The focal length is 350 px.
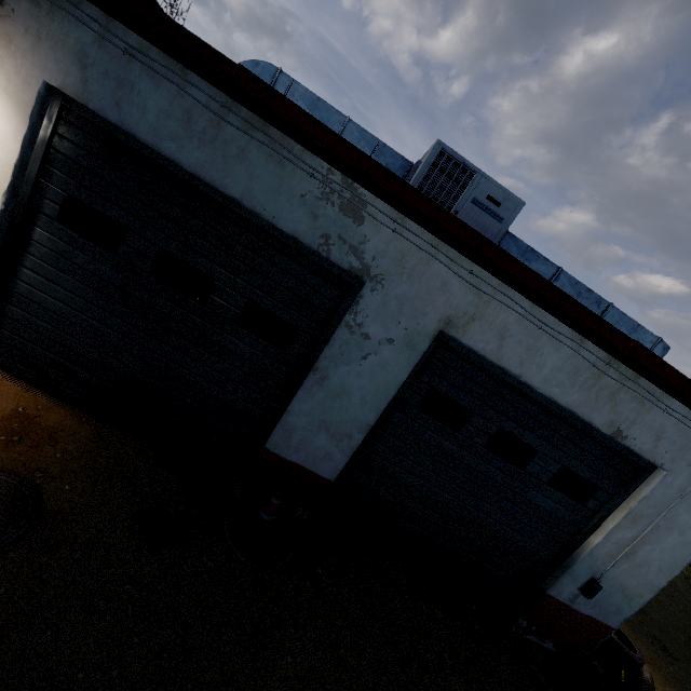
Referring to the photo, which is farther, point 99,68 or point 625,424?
point 625,424

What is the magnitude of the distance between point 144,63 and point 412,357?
3.93m

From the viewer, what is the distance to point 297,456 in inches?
172

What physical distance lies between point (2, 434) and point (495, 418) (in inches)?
218

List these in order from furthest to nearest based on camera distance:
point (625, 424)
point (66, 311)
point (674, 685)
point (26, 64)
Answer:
point (674, 685), point (625, 424), point (66, 311), point (26, 64)

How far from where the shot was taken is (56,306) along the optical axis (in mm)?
4004

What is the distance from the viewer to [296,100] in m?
4.39

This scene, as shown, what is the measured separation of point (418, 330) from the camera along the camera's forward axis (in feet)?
12.9

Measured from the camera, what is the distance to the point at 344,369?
4062mm

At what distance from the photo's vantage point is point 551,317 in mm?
3918

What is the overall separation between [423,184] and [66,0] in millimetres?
3868

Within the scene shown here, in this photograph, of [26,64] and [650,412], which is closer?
[26,64]

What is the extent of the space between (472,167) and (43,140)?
473 cm

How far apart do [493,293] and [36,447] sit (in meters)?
5.18

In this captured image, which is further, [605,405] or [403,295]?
[605,405]

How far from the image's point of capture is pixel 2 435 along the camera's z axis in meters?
3.56

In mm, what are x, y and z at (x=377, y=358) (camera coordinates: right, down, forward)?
(372, 157, 4031)

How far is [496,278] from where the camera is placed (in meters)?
3.79

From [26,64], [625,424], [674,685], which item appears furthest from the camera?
[674,685]

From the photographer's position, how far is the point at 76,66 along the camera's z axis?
3234 mm

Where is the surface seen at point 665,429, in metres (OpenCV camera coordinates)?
(3.99, 1.04, 4.31)

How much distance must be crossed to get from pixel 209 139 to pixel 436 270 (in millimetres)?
2651

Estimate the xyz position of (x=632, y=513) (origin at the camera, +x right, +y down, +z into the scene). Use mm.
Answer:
(3854, 2257, 4645)
